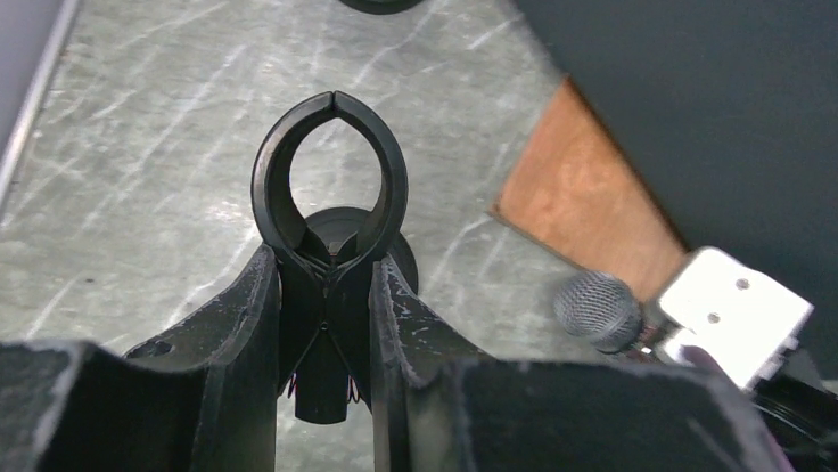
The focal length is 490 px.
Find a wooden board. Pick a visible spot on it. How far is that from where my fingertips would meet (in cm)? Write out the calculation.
Where the fingertips would meet: pixel (333, 259), depth ≈ 14.9 cm
Wooden board: pixel (574, 198), depth ≈ 38.1 cm
Forward = object depth − fingertip depth = 38.1 − 14.9 = 23.2 cm
Right of the fingertips ≈ 17.8 cm
Down from the fingertips ≈ -2.0 cm
Distance = √(forward² + right² + down²) = √(23.2² + 17.8² + (-2.0)²) = 29.3 cm
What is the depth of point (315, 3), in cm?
40.4
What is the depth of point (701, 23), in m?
0.296
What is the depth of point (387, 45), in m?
0.403
